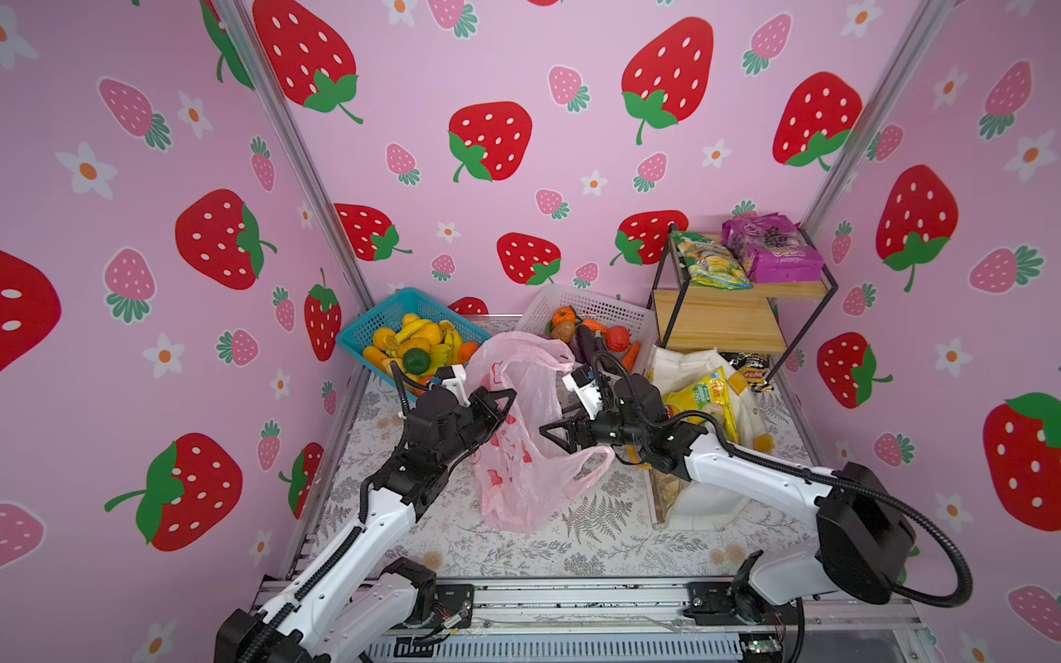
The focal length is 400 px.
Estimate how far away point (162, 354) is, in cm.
57.9
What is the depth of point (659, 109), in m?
0.84
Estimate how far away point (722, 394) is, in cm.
85.4
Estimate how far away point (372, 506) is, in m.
0.52
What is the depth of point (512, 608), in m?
0.77
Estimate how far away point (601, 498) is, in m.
0.89
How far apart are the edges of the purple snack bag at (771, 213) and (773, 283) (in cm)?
19.6
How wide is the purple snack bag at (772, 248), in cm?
15.9
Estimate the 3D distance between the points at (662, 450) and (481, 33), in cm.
81.0
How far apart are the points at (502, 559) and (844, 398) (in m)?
0.84
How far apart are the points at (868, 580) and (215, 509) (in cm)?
93.5
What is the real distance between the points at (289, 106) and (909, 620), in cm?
155.5
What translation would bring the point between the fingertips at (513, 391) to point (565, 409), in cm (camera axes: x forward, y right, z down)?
0.8, 9.9, 3.3
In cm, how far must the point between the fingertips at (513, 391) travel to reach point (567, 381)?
11.4
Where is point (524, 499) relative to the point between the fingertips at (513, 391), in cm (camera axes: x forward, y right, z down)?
1.7, 2.0, 20.9
